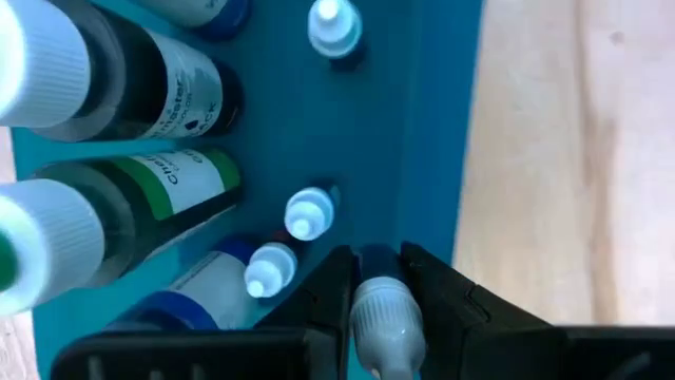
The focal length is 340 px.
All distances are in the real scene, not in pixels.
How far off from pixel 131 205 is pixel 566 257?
0.18 metres

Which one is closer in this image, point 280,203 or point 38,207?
point 38,207

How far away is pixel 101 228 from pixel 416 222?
0.12 meters

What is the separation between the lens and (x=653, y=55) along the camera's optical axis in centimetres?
13.6

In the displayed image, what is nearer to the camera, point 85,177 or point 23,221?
point 23,221

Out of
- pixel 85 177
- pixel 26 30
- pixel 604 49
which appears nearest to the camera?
pixel 26 30

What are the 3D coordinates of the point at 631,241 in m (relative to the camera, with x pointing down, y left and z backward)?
(0.022, -0.132, -0.154)

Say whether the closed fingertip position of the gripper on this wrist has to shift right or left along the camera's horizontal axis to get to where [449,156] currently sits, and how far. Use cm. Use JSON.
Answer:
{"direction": "right", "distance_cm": 3.7}

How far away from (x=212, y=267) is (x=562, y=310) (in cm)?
16.0

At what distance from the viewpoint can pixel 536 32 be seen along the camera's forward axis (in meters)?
0.14

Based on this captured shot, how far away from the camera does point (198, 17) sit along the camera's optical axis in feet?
0.42

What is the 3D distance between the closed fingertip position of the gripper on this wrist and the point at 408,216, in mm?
49

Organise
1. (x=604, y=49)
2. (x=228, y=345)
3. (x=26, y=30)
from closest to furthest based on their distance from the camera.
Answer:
(x=228, y=345) → (x=26, y=30) → (x=604, y=49)

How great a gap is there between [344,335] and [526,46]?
0.449 feet

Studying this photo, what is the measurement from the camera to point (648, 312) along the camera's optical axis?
0.513ft

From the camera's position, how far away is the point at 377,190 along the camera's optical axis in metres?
0.15

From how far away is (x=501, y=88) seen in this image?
5.64 inches

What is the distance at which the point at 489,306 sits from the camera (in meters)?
0.07

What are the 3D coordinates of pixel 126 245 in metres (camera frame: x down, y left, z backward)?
(0.014, 0.059, -0.093)

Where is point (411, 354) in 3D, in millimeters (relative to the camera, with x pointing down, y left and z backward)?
(32, -14, -67)

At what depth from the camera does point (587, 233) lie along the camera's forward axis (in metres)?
0.16

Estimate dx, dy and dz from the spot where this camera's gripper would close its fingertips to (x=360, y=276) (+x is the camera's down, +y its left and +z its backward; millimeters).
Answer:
(2, 5, 22)

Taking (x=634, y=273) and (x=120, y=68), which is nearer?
(x=120, y=68)

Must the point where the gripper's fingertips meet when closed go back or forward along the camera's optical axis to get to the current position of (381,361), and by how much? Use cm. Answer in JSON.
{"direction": "back", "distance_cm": 4.3}

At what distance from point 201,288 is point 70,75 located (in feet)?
0.25

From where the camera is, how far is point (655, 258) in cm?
15.3

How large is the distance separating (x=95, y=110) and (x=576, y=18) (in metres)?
0.17
